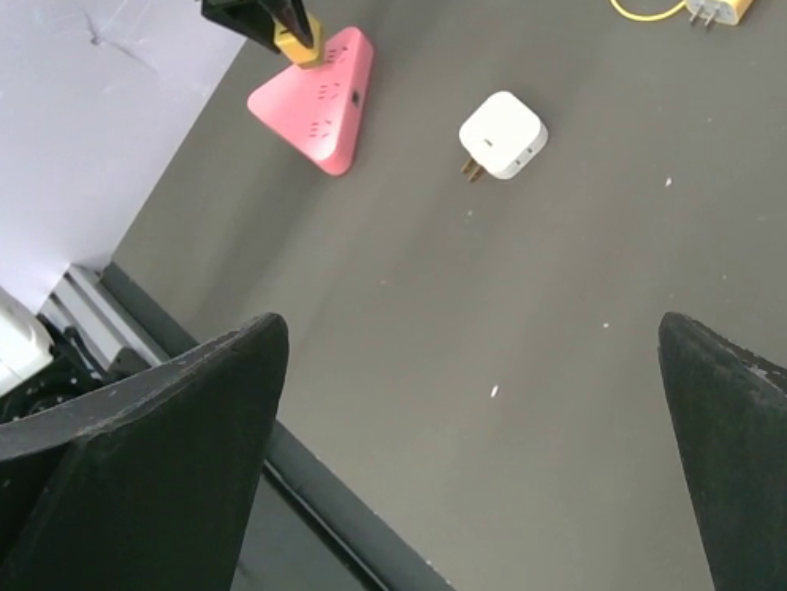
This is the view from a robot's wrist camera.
To place a cup beside the pink triangular socket on the side away from the white adapter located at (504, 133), should it go right or left of the pink triangular socket in the image?
Left
An instruction says 'move ___ from the white adapter to reach the pink triangular socket' in the camera's view. Which word would make it wrong, left or right?
Right
